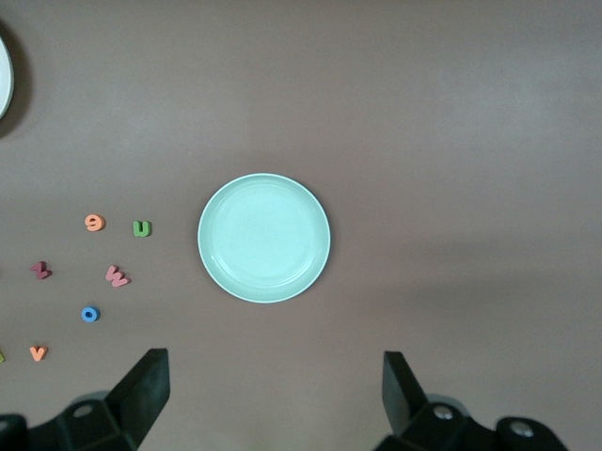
What move in the plane normal to the approach direction makes the tool tip face the blue plate at (264, 230) head-on?
left by 4.5 centimeters, then up by 0.7 centimeters

Report the distance the blue plate at (264, 230) lies ahead of the fingertips along the gripper's heading.
roughly 40.7 centimeters

